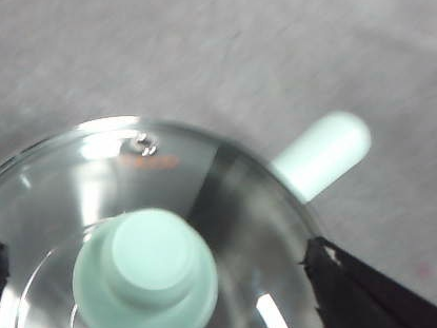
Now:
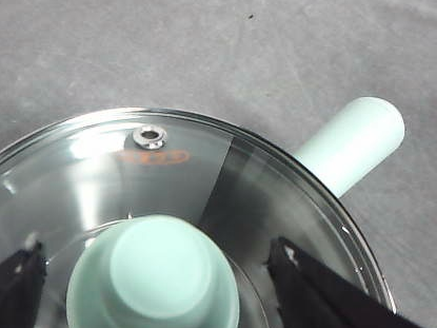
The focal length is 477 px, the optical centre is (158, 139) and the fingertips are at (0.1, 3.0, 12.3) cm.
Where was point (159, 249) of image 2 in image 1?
[152, 235]
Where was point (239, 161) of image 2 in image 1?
[223, 167]
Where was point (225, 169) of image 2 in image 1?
[211, 173]
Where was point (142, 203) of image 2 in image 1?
[135, 202]
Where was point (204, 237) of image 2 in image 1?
[190, 228]
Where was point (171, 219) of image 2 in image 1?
[162, 212]
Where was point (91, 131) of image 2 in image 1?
[92, 138]
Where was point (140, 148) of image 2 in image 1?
[135, 154]
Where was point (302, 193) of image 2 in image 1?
[280, 198]
